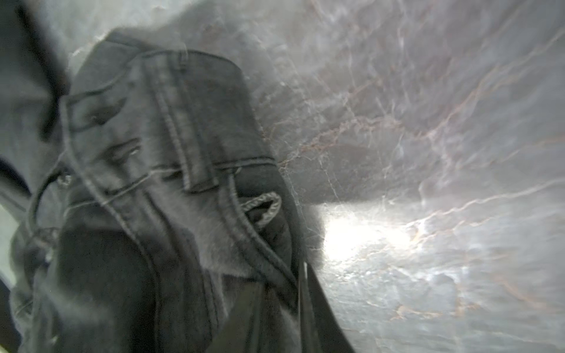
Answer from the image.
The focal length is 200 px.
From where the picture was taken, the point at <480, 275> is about 10.5 centimetres away.
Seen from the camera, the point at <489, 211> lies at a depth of 9.7 centimetres.
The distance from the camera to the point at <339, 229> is 12.4 centimetres.
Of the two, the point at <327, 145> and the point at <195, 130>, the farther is the point at <327, 145>.
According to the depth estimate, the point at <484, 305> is 10.9 centimetres from the camera.
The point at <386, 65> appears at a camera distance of 9.5 centimetres.
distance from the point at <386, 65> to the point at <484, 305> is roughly 13.3 centimetres
